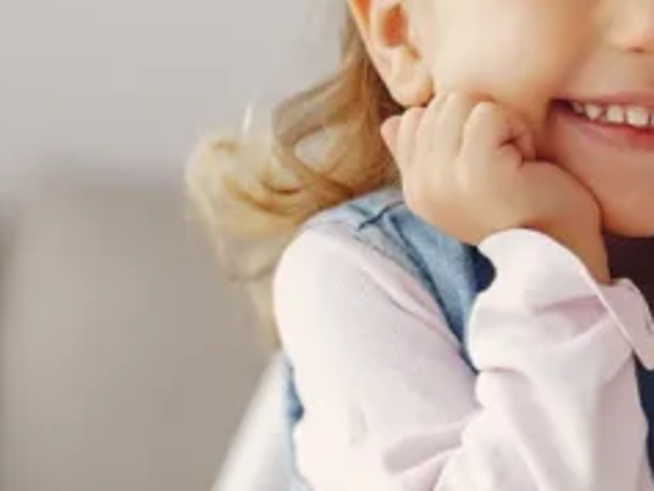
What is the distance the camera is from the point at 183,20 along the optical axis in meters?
2.60

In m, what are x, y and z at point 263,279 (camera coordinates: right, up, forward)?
(-0.03, -0.01, 1.03)

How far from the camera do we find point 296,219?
0.92 meters

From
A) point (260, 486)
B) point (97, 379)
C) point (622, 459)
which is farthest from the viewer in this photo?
point (97, 379)

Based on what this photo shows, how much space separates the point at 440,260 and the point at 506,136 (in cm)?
7

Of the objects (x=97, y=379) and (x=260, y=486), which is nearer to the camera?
(x=260, y=486)

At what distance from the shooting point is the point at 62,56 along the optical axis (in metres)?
2.63

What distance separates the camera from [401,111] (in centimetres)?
89

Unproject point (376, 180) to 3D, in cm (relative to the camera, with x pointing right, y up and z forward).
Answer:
(2, 2, 90)

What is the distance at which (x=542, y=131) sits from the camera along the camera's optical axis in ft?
2.56

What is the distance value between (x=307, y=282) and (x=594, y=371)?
12 centimetres

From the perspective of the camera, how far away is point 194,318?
2.34 metres

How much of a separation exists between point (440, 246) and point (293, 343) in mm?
60

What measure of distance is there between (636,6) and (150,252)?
63.7 inches

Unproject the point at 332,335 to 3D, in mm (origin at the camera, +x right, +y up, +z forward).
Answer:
(2, -29, 791)

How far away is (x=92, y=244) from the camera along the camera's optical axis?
235cm

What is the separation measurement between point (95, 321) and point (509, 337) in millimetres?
1609

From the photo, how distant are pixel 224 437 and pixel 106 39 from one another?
521mm

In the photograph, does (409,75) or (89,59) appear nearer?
(409,75)

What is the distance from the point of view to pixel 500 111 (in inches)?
30.2

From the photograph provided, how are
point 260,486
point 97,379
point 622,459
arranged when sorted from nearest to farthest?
point 622,459 → point 260,486 → point 97,379

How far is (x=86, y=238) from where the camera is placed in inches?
92.8

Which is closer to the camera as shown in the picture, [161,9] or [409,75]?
[409,75]
